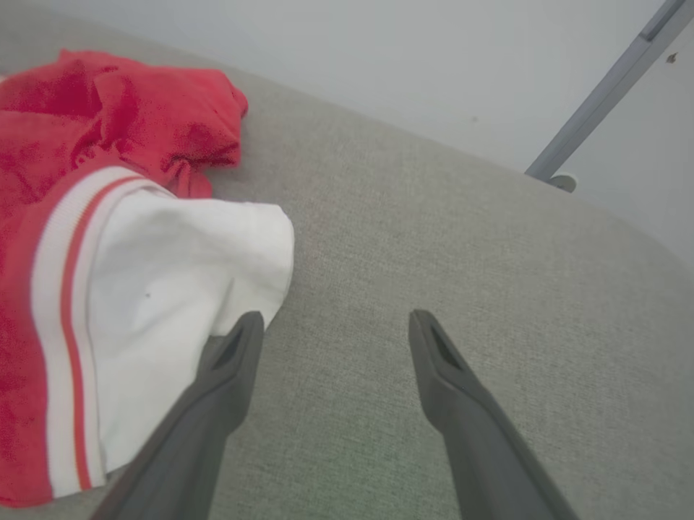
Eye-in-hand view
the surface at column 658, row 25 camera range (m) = 0.344
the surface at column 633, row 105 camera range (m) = 0.409
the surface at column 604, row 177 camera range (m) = 0.485
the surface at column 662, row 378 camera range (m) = 0.228
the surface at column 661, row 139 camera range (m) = 0.432
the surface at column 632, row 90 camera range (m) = 0.397
